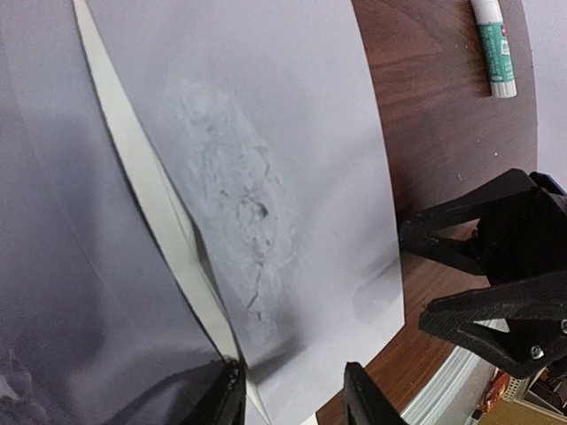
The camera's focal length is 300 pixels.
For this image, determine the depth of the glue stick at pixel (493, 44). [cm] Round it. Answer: 17 cm
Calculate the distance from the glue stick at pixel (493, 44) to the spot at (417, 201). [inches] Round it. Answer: 7 in
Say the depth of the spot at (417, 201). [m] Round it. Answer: 0.14 m
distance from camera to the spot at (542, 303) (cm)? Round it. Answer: 8 cm
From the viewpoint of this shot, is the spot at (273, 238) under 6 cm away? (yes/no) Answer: no
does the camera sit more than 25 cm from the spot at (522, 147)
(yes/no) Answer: yes
